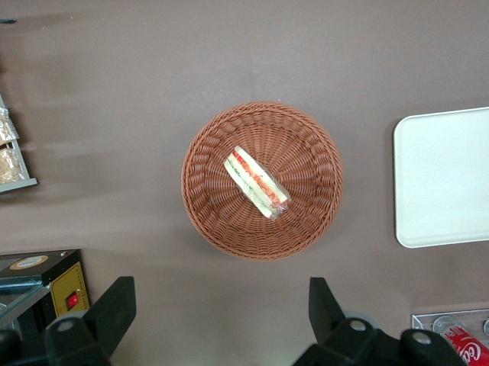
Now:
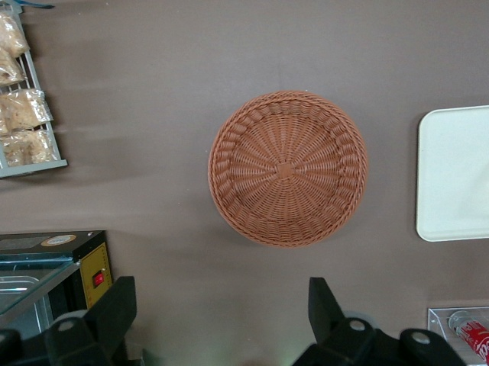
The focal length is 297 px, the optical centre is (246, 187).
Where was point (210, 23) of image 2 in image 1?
[178, 35]
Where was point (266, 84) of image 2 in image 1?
[238, 95]
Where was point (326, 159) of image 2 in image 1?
[302, 169]
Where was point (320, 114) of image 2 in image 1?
[293, 124]
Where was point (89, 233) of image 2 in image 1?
[62, 253]
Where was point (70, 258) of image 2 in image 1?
[39, 282]
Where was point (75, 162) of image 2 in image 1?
[45, 180]
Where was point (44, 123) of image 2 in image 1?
[10, 142]
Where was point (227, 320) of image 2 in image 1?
[209, 336]
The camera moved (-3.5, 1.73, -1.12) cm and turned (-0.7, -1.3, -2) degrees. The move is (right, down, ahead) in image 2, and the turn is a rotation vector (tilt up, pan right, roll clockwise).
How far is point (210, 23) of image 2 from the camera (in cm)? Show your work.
Same point in image 1: (178, 35)
Lens distortion: small
With the camera's turn undone = (178, 35) rotated by (0.7, 1.3, 2) degrees = (190, 29)
Shift in x = 190 - 210 = -20 px
Pixels from centre = 190 - 246 = -56 px
Depth = (focal length * move right - pixels from centre * move ahead) / shift = (297 * (-3.5) - (-56) * (-1.12)) / (-20) = (-1039.5 - 62.72) / (-20) = -1102.22 / (-20) = 55.1 cm
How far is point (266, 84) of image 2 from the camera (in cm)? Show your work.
Same point in image 1: (238, 95)
Lens distortion: small
With the camera's turn undone = (238, 95) rotated by (0.7, 1.3, 2) degrees = (248, 91)
Shift in x = 248 - 266 = -18 px
Pixels from centre = 248 - 246 = 2 px
Depth = (focal length * move right - pixels from centre * move ahead) / shift = (297 * (-3.5) - 2 * (-1.12)) / (-18) = (-1039.5 - (-2.24)) / (-18) = -1037.26 / (-18) = 57.6 cm
